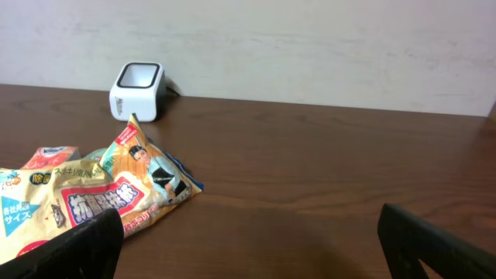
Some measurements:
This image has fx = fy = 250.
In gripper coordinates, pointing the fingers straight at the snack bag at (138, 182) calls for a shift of 4.8 inches to the left and 3.5 inches down.
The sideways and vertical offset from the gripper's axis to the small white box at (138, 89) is 8.0 inches to the left and 1.6 inches down.
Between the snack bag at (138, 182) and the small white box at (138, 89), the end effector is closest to the snack bag.
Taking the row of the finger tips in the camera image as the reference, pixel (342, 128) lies above it.
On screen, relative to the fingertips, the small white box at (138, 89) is higher.
